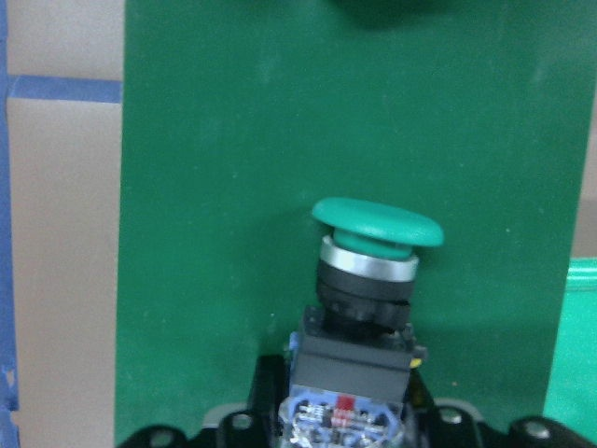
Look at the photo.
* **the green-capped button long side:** 0.036 m.
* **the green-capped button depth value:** 0.116 m.
